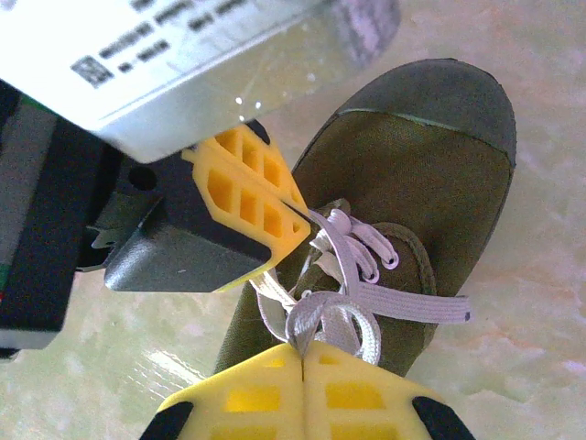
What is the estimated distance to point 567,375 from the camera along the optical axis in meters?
0.18

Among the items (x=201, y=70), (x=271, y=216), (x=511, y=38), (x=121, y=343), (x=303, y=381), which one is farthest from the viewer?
(x=121, y=343)

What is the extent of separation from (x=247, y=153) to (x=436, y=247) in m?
0.09

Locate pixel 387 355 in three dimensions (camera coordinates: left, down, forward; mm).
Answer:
(-38, 56, 148)

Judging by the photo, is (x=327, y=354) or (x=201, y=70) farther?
(x=327, y=354)

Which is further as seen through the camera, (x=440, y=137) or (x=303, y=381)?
(x=440, y=137)

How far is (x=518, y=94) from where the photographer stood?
199 mm

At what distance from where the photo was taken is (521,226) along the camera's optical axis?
190 mm

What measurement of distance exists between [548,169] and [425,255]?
0.10 m

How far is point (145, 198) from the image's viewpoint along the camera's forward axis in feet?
0.26

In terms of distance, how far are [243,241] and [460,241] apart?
10.7 cm

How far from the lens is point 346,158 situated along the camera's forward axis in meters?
0.18

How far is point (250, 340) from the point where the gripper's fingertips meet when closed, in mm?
84

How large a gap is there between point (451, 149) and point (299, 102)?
4.06 inches

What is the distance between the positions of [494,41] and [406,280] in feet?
0.51

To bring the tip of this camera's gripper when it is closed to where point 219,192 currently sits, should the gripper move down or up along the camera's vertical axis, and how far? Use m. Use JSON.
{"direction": "up", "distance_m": 0.044}

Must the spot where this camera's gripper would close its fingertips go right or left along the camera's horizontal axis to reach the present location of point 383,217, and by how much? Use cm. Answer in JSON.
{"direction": "right", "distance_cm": 3.7}

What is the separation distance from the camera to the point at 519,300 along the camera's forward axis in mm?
186

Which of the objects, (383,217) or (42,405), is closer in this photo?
(383,217)

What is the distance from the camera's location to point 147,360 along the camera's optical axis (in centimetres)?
22.6

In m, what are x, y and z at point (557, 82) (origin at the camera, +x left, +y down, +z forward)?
(-0.145, -0.077, 0.196)

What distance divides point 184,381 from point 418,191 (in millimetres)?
177

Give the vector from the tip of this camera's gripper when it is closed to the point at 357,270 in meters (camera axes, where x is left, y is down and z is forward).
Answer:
(-0.022, -0.017, 0.045)

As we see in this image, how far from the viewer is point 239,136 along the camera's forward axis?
111mm

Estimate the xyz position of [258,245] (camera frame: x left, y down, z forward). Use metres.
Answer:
(0.011, 0.007, 0.103)

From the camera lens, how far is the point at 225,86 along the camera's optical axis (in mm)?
50

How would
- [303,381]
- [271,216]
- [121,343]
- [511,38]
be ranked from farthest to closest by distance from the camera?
1. [121,343]
2. [511,38]
3. [271,216]
4. [303,381]
